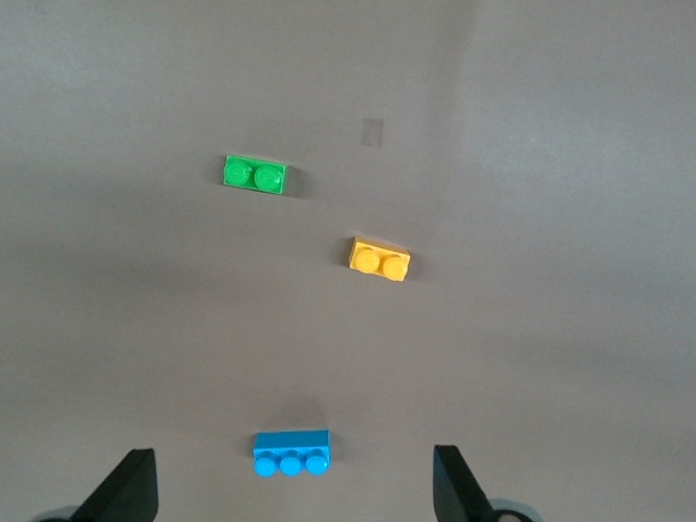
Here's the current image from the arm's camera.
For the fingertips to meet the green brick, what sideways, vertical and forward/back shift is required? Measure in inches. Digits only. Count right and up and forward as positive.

[-2.8, 5.6, 13.3]

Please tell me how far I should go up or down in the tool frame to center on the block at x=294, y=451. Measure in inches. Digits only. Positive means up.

-7.4

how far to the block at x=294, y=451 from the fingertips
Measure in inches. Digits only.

17.5

